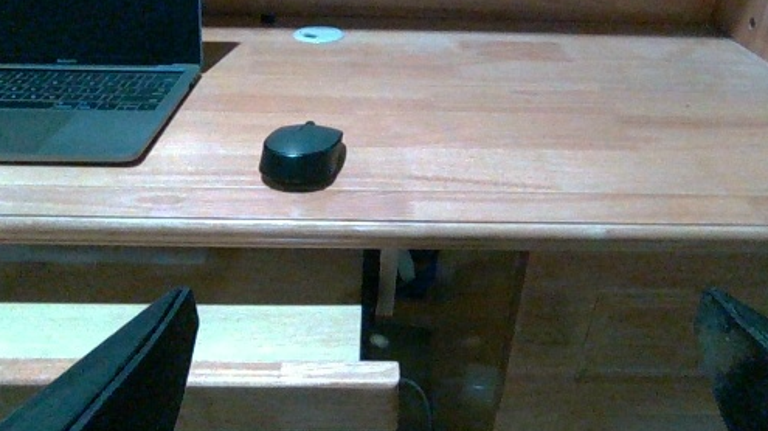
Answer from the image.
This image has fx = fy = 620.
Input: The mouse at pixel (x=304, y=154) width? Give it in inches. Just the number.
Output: 2.5
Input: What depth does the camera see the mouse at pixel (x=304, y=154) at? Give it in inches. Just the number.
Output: 17.8
